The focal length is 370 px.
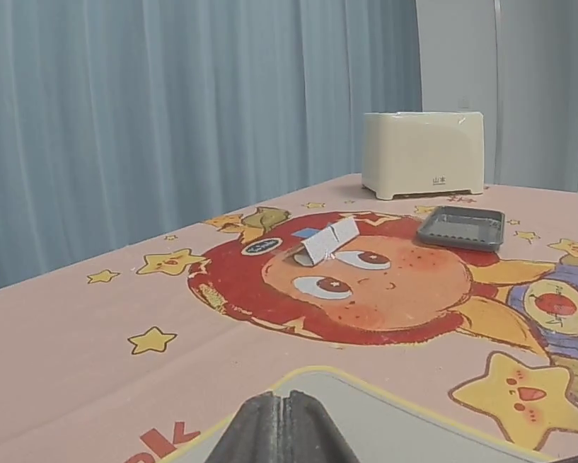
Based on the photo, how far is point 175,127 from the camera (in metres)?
1.109

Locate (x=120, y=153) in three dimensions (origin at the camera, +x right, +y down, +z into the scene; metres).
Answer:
(-0.470, -0.215, 0.958)

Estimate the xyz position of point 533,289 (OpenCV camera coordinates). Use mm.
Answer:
(232, 57, 315)

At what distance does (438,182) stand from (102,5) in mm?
950

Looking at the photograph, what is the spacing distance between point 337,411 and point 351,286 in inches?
6.53

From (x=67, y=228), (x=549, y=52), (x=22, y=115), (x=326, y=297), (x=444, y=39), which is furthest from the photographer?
(x=444, y=39)

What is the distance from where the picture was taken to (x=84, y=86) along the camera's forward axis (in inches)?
32.34

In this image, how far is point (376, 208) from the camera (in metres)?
0.624

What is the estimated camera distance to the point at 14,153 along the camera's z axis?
0.716 metres

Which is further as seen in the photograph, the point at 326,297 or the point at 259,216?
the point at 259,216

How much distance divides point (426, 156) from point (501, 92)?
91.84 inches

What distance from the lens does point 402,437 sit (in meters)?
0.174

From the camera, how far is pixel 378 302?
12.58 inches

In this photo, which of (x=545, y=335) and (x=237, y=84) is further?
(x=237, y=84)

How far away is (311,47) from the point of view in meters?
1.546

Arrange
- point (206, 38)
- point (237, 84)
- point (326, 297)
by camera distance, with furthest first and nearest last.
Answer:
1. point (237, 84)
2. point (206, 38)
3. point (326, 297)

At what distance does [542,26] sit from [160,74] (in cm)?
257.4

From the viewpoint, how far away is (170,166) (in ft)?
3.605

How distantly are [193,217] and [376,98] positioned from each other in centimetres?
145.5

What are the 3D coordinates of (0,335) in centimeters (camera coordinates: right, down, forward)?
(-25.1, 9.5, 26.3)

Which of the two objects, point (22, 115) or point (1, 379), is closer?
point (1, 379)

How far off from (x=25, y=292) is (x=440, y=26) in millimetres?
3058

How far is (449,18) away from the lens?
2423 millimetres
